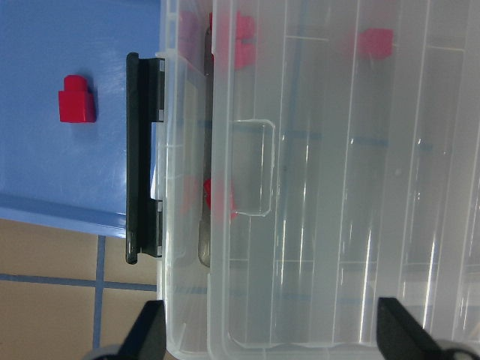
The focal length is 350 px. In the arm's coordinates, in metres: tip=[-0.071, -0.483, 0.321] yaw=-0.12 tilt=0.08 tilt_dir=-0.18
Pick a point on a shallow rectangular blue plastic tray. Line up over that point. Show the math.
Shallow rectangular blue plastic tray: pixel (64, 178)
Going straight down, the gripper lands at: (234, 196)
Offset right in the image ≈ -0.223 m
Offset up in the image ≈ 0.032 m
Image right, in the arm's axes = (cos(yaw), sin(yaw)) = (cos(-0.12), sin(-0.12)) = (0.993, -0.120)
Image up, in the arm's axes = (-sin(yaw), cos(yaw)) = (0.120, 0.993)
Move = offset right × image right + offset up × image up = -0.223 × (0.993, -0.120) + 0.032 × (0.120, 0.993) = (-0.218, 0.059) m
New position = tip + move = (-0.071, -0.483) + (-0.218, 0.059) = (-0.289, -0.424) m
Distance to move = √((-0.218)² + 0.059²) = 0.226 m
Already lined up (within 0.02 m)? 0.226 ≥ 0.02, so no
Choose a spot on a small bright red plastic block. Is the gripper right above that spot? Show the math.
Small bright red plastic block: pixel (76, 100)
Going straight down, the gripper lands at: (234, 196)
Offset right in the image ≈ -0.188 m
Offset up in the image ≈ 0.128 m
Image right, in the arm's axes = (cos(yaw), sin(yaw)) = (cos(-0.12), sin(-0.12)) = (0.993, -0.120)
Image up, in the arm's axes = (-sin(yaw), cos(yaw)) = (0.120, 0.993)
Move = offset right × image right + offset up × image up = -0.188 × (0.993, -0.120) + 0.128 × (0.120, 0.993) = (-0.171, 0.150) m
New position = tip + move = (-0.071, -0.483) + (-0.171, 0.150) = (-0.242, -0.333) m
Distance to move = √((-0.171)² + 0.150²) = 0.227 m
Lined up (within 0.02 m)? 0.227 ≥ 0.02, so no
